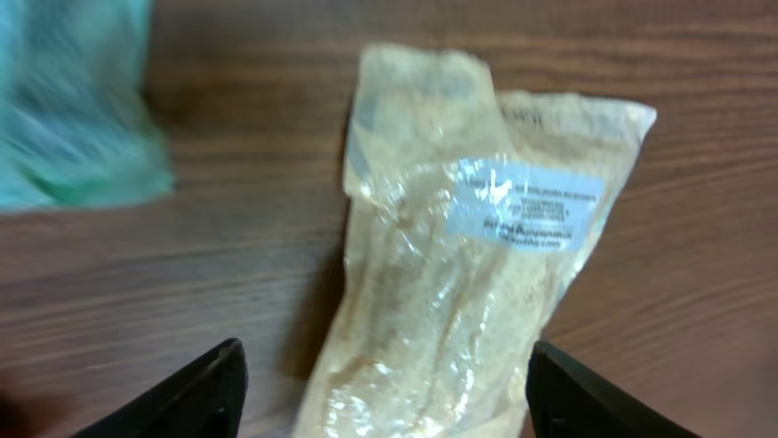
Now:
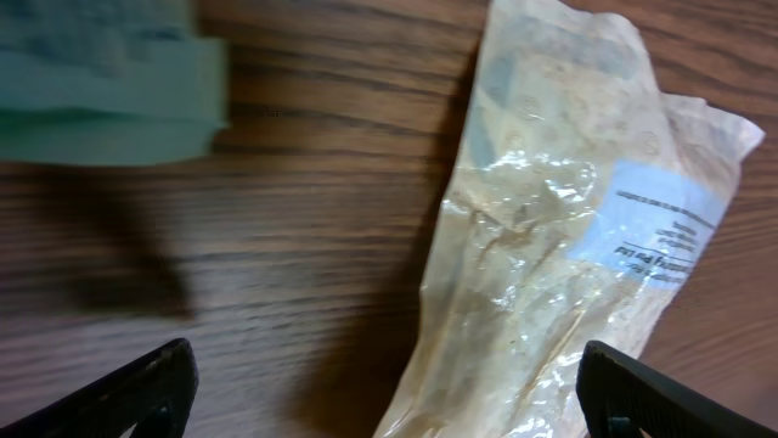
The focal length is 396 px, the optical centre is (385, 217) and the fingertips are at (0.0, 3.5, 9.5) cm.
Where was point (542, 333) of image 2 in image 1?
[449, 293]
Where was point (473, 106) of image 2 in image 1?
[350, 135]
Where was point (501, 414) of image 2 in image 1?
[428, 357]
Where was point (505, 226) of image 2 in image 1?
[396, 216]
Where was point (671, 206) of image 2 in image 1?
[515, 186]
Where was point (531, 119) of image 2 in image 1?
[392, 139]
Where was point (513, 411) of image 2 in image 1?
[437, 355]
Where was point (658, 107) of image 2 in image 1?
[496, 114]
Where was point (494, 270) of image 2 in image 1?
[401, 247]
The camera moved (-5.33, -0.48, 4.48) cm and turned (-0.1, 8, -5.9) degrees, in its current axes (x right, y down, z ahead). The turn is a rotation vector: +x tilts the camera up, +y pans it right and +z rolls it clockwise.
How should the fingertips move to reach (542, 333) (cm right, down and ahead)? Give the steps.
Same point in image 1: (449, 293)
Lens distortion: small
Without the rotation = (449, 293) rotated by (0.1, -8, 5.9) degrees = (385, 295)
Disparity in x = 385 - 542 = -157 px
Pixels from centre = 385 - 385 = 0 px
Depth = (focal length * move right - pixels from centre * move ahead) / disparity = (396 * (-5.33) - 0 * 4.48) / (-157) = (-2110.68 - 0) / (-157) = -2110.68 / (-157) = 13.4 cm
Right of the camera = (x - centre x) * depth / focal length = (542 - 385) * 13.4 / 396 = 5.3 cm
Down from the camera = (y - centre y) * depth / focal length = (333 - 217) * 13.4 / 396 = 3.9 cm
Offset = (right, down, depth) - fingertips = (5.3, 3.9, 13.4) - (0.0, 3.5, 9.5) = (5.3, 0.4, 3.9) cm
Between the fingers? no
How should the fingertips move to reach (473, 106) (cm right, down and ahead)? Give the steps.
Same point in image 1: (350, 135)
Lens distortion: small
Without the rotation = (350, 135) rotated by (0.1, -8, 5.9) degrees = (302, 126)
Disparity in x = 302 - 473 = -171 px
Pixels from centre = 302 - 385 = -83 px
Depth = (focal length * move right - pixels from centre * move ahead) / disparity = (396 * (-5.33) - (-83) * 4.48) / (-171) = (-2110.68 - (-371.84)) / (-171) = -1738.84 / (-171) = 10.2 cm
Right of the camera = (x - centre x) * depth / focal length = (473 - 385) * 10.2 / 396 = 2.3 cm
Down from the camera = (y - centre y) * depth / focal length = (106 - 217) * 10.2 / 396 = -2.9 cm
Offset = (right, down, depth) - fingertips = (2.3, -2.9, 10.2) - (0.0, 3.5, 9.5) = (2.3, -6.4, 0.7) cm
Between the fingers? no
